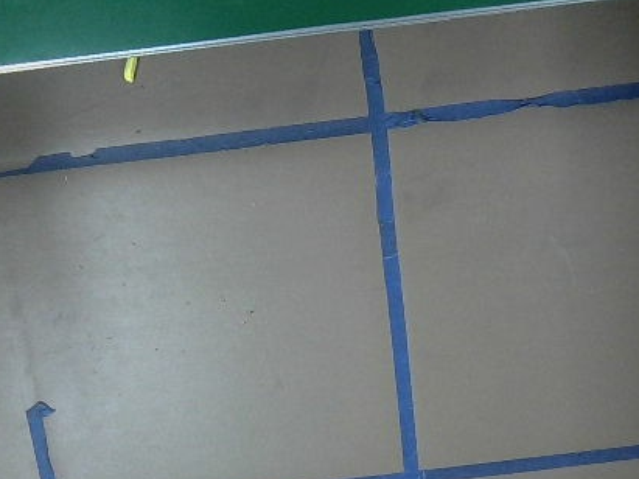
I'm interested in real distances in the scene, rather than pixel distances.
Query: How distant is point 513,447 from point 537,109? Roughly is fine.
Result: The actual distance between point 537,109 and point 513,447 is close to 23 cm.
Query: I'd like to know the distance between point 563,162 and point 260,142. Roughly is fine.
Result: Straight-line distance, point 563,162 to point 260,142: 19 cm.
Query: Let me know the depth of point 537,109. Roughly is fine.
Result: The camera's distance to point 537,109 comes out to 45 cm.
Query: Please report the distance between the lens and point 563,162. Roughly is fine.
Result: The camera is separated from point 563,162 by 45 cm.
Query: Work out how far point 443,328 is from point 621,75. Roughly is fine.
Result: Taking depth into account, point 443,328 and point 621,75 are 19 cm apart.
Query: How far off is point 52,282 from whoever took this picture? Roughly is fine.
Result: From the viewpoint of this photo, point 52,282 is 47 cm away.
